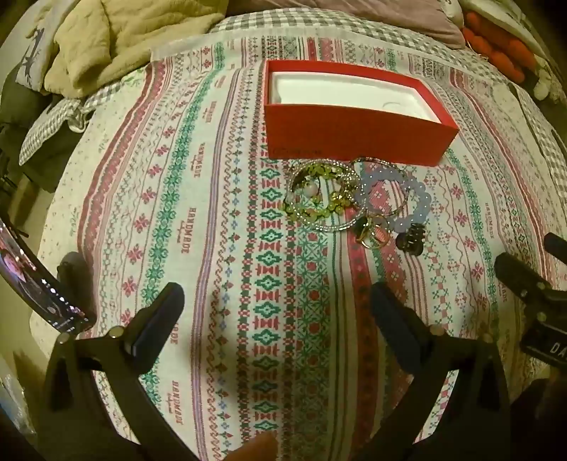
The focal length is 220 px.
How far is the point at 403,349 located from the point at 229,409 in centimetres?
11.6

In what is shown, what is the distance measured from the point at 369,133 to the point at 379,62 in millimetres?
269

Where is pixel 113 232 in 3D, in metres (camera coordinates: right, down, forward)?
(-0.162, 0.008, 0.177)

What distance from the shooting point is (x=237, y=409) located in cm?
10.3

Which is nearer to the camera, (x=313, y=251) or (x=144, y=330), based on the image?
(x=144, y=330)

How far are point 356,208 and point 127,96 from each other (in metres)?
0.453

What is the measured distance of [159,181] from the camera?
7.26 inches

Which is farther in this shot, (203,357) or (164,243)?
(164,243)

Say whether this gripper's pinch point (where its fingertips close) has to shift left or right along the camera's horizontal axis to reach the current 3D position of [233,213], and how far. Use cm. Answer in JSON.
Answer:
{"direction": "left", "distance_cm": 3.1}

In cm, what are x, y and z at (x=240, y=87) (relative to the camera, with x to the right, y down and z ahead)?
(-4.2, -17.2, 23.5)

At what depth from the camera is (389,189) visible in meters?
0.171

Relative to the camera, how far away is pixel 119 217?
0.182 meters

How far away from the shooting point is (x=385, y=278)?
0.459 ft

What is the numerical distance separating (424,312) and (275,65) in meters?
0.255

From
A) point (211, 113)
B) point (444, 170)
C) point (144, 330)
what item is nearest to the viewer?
point (144, 330)

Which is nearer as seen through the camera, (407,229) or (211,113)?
(407,229)

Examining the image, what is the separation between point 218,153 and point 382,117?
5.71 inches

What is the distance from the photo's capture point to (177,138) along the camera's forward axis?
0.676 ft

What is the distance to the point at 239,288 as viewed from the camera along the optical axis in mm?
140

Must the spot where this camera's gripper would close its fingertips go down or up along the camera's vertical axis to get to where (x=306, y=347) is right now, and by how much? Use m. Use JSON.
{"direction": "down", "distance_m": 0.044}

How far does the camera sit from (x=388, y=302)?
0.080 metres

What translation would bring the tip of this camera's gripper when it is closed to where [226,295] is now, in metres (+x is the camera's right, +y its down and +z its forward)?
(-0.032, 0.013, 0.008)

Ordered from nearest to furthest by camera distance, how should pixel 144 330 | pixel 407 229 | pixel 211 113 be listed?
pixel 144 330
pixel 407 229
pixel 211 113

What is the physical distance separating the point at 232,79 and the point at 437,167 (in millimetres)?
273

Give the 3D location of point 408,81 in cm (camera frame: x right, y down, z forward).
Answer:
(15.3, -16.2, 17.4)

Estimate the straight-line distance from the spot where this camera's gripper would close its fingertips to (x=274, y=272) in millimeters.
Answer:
14

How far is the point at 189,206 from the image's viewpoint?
6.84 inches
